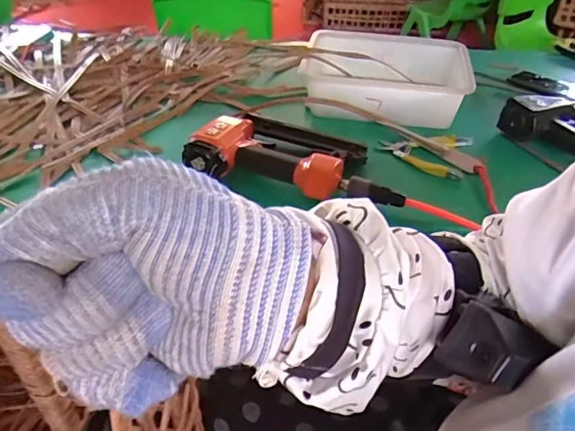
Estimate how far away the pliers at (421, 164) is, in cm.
71.8
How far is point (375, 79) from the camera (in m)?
0.788
